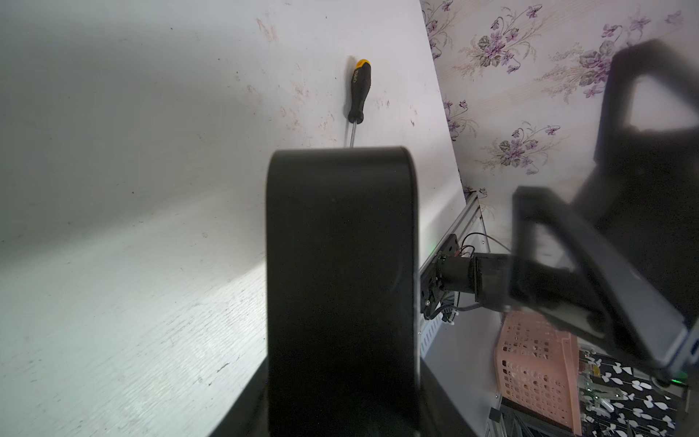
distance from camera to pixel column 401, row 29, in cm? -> 47.0 cm, roughly.
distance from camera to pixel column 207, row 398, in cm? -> 20.3 cm, roughly.
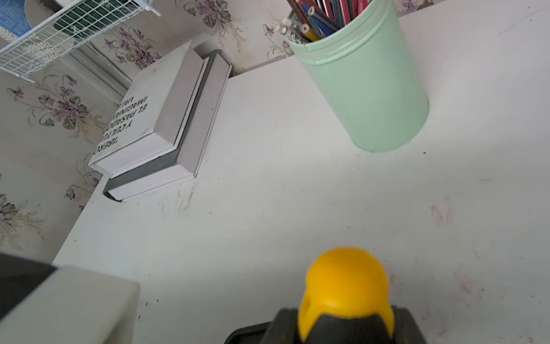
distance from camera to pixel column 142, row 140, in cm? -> 54.9 cm, roughly.
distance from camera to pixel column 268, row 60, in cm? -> 67.3 cm, roughly.
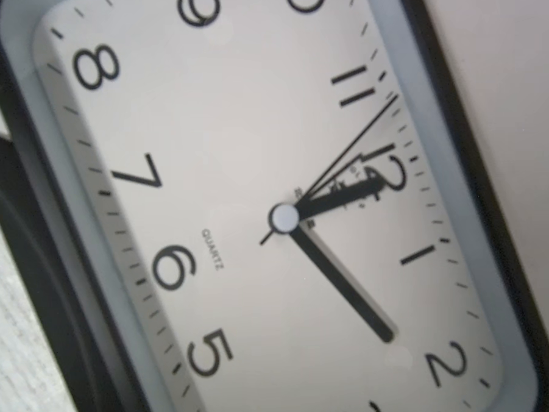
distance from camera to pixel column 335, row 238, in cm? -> 12.2 cm, roughly.
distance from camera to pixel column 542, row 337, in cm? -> 10.6 cm, roughly.
